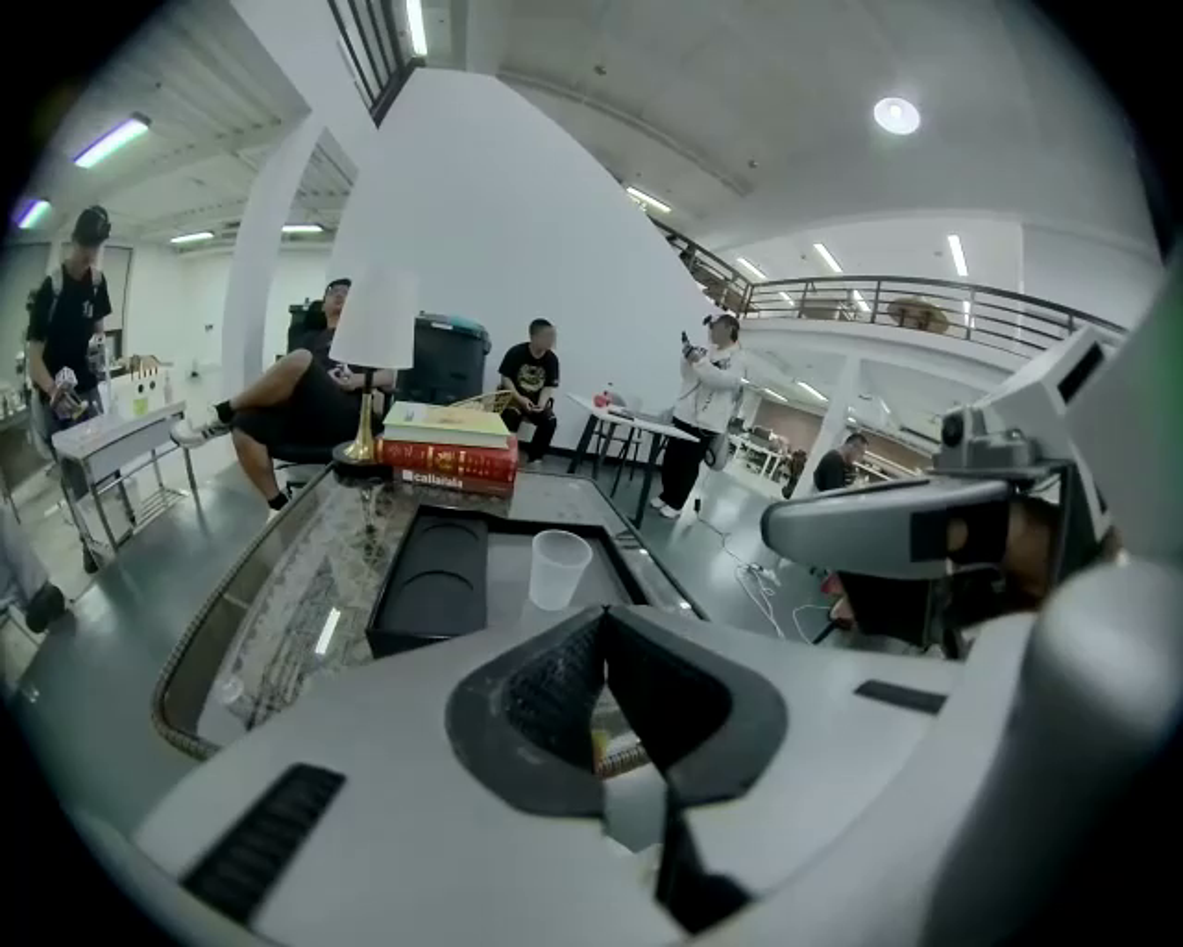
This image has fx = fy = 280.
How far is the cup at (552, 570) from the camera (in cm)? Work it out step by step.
Physical span ≈ 5.9 cm
Edges: (530, 568), (583, 573)
Apparent span = √((583 − 530)² + (573 − 568)²) = 53 px
Depth = focal length × physical span ÷ apparent span = 280 × 5.9 ÷ 53 = 31.2 cm
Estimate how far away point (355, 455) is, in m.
0.448
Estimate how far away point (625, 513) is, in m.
2.023
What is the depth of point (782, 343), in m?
3.755
